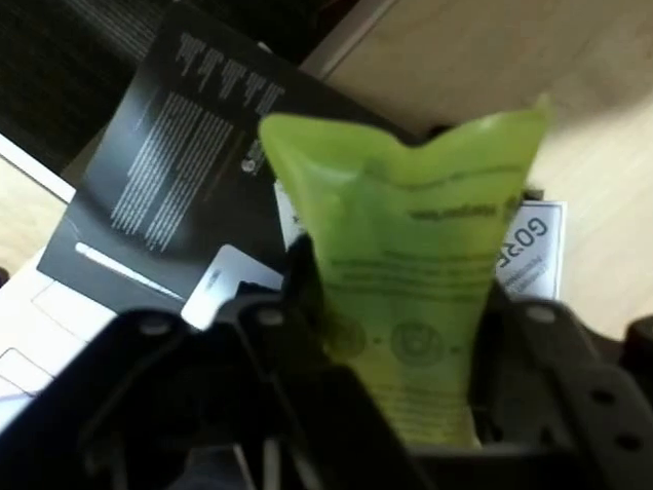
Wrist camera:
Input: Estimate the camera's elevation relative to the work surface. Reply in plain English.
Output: The lens's height over the work surface is 28.2 centimeters.
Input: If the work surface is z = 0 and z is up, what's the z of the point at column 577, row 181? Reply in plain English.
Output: The point at column 577, row 181 is 0.0 centimeters above the work surface.
